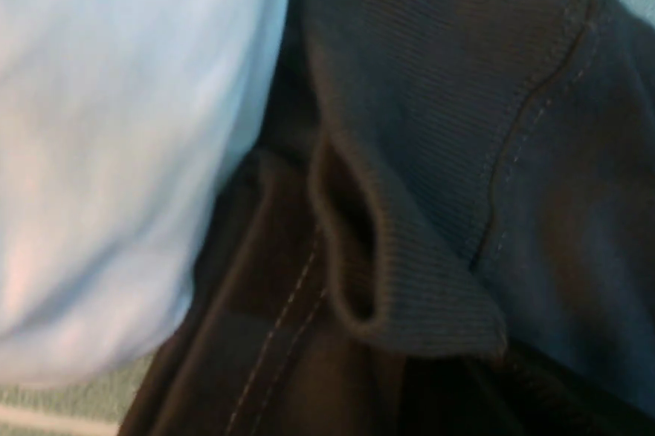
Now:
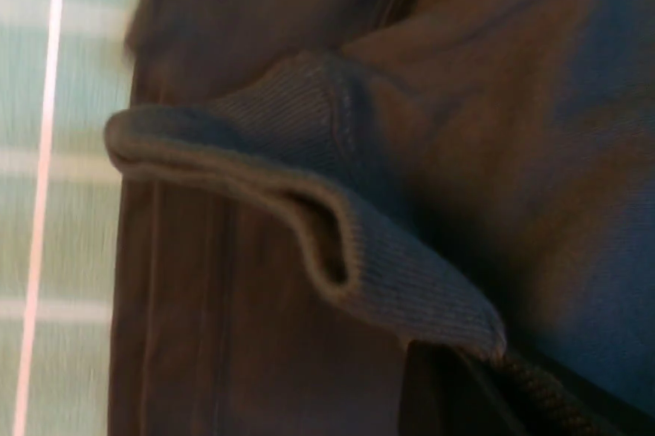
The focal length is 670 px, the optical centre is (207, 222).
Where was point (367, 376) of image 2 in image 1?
out of view
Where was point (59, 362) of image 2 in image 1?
out of view
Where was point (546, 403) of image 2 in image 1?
on the gripper
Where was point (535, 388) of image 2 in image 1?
on the gripper
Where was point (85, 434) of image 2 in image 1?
out of view
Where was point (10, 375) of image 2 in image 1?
out of view
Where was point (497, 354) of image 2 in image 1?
on the gripper
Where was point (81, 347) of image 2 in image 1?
out of view
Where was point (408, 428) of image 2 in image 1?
on the gripper
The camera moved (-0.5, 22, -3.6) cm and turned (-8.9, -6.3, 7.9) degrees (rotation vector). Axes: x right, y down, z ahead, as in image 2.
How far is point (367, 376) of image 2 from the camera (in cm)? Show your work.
In image 1: out of view, so can't triangulate
Estimated depth ≈ 18.1 cm
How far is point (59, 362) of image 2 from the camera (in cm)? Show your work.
In image 1: out of view, so can't triangulate
Estimated depth ≈ 18.0 cm
